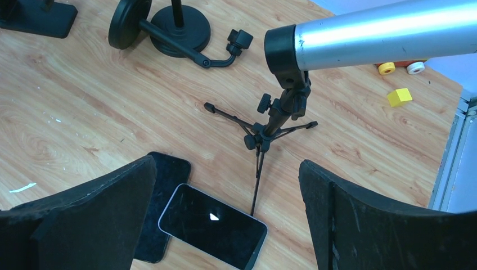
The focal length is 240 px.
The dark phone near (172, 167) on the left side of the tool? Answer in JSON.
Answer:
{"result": true}
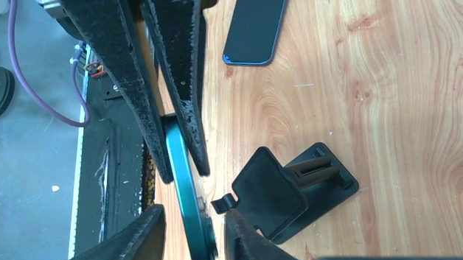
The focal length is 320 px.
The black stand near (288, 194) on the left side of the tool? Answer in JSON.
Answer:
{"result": false}
